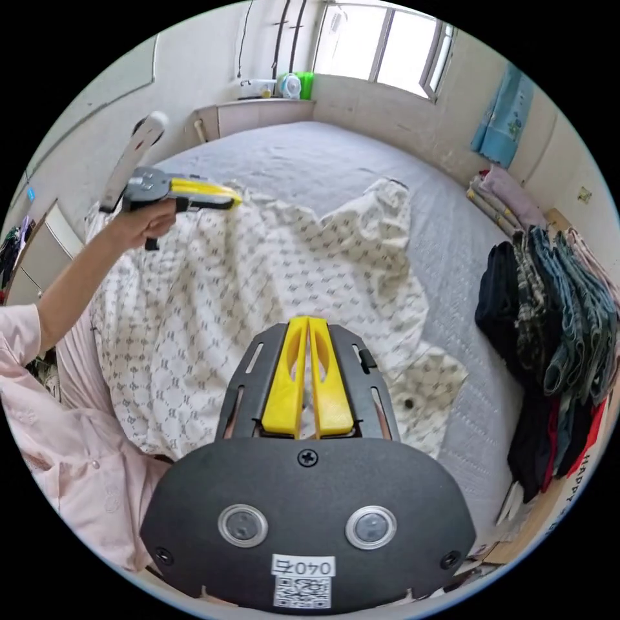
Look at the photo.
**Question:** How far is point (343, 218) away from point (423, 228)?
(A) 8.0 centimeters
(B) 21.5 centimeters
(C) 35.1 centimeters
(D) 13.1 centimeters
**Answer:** C

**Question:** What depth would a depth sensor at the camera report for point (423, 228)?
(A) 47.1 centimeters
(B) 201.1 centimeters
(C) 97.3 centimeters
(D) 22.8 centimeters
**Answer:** A

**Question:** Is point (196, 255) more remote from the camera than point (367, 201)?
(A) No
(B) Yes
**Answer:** A

